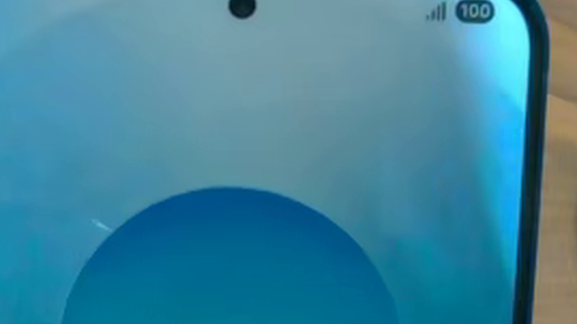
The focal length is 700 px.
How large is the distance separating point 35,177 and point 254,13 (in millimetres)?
34

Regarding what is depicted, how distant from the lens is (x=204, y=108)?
8.8 cm

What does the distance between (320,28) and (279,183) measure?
0.065ft

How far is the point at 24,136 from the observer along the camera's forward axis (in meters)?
0.084

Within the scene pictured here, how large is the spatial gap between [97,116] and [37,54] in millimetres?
10

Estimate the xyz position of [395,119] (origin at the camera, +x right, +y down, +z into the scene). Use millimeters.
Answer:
(13, -5, 91)

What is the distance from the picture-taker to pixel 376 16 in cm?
9.1

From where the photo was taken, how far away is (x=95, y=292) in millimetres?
85

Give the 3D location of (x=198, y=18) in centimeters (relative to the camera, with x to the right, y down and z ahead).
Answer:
(-1.1, -1.7, 8.8)

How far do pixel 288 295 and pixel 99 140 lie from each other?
3.1 centimetres

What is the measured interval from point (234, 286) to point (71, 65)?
1.34 inches

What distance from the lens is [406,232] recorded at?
90 mm

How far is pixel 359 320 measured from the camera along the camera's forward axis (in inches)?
3.51

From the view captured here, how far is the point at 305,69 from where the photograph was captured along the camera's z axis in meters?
0.089

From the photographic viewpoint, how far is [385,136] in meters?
0.091

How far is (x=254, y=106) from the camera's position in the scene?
0.088 m

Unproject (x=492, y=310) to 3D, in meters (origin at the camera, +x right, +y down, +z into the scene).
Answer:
(0.026, 0.019, 0.091)
